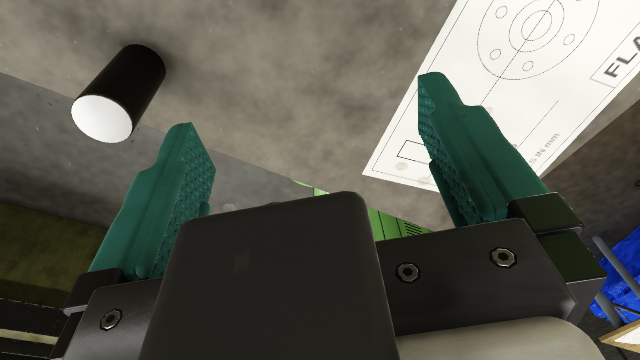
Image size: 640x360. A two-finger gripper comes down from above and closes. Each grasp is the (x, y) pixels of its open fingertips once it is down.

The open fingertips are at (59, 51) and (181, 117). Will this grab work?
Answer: Yes

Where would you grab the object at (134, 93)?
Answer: [[76, 71], [156, 122]]

